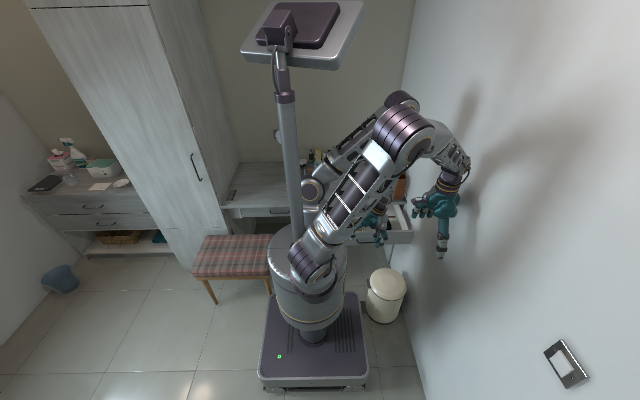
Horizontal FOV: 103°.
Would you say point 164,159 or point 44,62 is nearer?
point 164,159

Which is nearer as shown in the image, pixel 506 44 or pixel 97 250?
pixel 506 44

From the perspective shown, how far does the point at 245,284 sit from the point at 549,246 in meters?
2.043

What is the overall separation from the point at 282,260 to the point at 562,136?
3.158 feet

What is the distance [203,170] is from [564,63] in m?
1.673

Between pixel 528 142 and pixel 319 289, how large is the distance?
2.591ft

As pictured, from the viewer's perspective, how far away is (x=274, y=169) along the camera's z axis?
85.65 inches

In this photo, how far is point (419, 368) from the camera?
5.439 ft

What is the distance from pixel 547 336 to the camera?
27.59 inches

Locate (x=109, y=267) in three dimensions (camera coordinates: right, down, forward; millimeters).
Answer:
(-1929, 619, 2359)

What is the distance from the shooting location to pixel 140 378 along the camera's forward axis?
167.4 cm

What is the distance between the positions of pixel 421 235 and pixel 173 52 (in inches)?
65.99

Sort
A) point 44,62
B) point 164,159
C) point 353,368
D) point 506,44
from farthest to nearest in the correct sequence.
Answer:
point 44,62 > point 164,159 > point 353,368 > point 506,44

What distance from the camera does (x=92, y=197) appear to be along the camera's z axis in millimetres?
1932

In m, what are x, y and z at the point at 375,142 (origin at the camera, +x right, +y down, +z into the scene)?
(0.127, -0.131, 0.588)

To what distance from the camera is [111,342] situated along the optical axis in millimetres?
1851

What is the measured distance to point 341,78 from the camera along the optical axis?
184.9 centimetres

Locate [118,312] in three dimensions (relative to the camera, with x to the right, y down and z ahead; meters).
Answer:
(-1.585, 0.885, 2.024)

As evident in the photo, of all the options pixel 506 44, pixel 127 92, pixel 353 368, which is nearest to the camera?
pixel 506 44

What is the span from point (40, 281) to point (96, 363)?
963 millimetres

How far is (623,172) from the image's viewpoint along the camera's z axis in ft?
1.693

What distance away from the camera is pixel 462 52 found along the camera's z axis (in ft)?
3.543

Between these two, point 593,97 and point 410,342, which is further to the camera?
point 410,342
